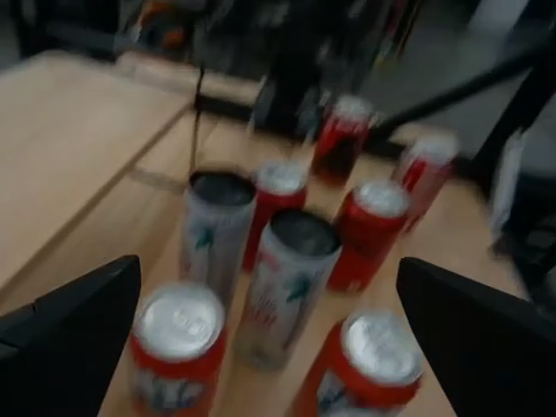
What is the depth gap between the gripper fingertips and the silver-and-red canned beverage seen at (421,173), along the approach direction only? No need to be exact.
0.36m
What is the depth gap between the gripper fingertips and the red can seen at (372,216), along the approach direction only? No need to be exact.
0.24m
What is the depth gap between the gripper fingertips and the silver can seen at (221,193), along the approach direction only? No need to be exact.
0.18m
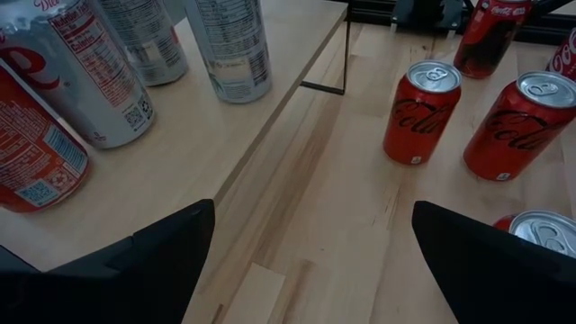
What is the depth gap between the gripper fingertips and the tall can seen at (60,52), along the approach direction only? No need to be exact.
0.10m
